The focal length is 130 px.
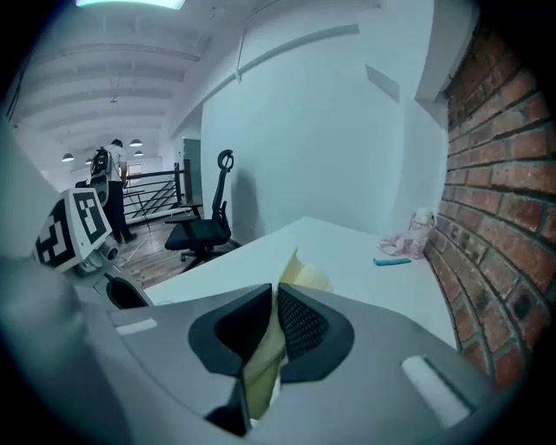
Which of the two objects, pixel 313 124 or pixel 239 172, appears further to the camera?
pixel 239 172

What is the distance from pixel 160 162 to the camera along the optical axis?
9.854ft

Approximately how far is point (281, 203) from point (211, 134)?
1526 mm

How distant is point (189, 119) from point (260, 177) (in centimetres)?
263.4

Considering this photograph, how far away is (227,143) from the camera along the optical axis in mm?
1342

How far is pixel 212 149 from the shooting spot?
5.182 feet

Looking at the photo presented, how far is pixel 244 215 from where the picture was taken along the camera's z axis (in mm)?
1378

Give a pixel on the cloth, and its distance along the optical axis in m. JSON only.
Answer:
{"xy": [299, 276], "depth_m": 0.120}

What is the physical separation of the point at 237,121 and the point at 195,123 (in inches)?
82.42

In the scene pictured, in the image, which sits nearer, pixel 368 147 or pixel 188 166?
pixel 368 147

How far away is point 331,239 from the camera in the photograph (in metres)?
0.478

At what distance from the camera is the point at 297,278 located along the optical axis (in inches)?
4.71

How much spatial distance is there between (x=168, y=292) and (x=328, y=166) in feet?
2.912

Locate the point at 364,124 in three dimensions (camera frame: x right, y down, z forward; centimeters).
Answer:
(48.0, -51.3, 54.1)

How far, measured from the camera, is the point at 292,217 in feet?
3.220

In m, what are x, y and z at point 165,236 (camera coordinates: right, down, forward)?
(-1.825, 0.300, 1.761)

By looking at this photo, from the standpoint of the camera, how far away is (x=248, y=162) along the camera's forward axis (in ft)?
3.863

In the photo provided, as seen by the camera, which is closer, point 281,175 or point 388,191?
point 388,191
